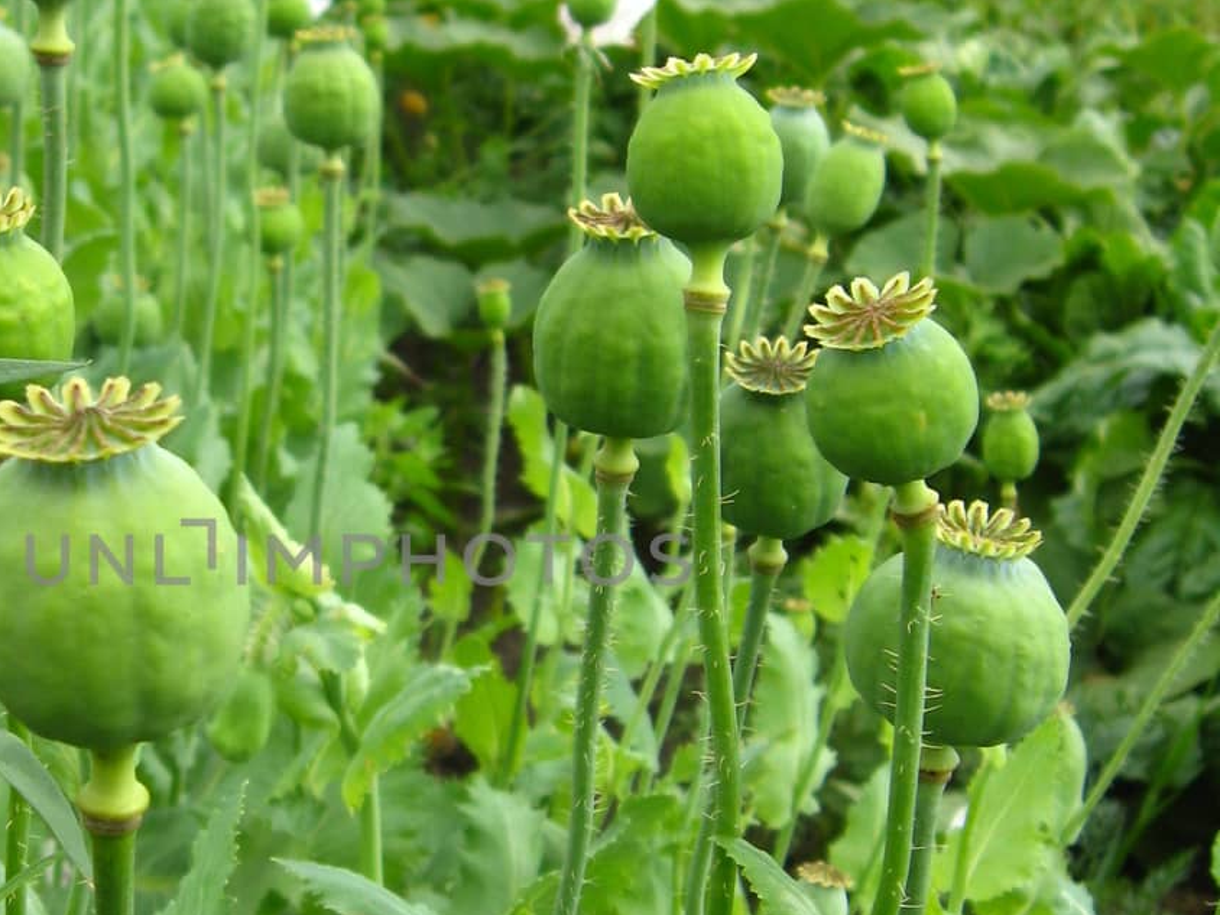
Quick one: depth of the green poppy seed pod located at (113, 594)? Measure in cm. Answer: 42.2
Compute the depth of the spot at pixel (597, 375) in camera coordinates. Measure in cm. Answer: 54.6
Next, the distance between the green poppy seed pod located at (113, 594) and the spot at pixel (15, 321). Measure in cm. Answer: 11.3
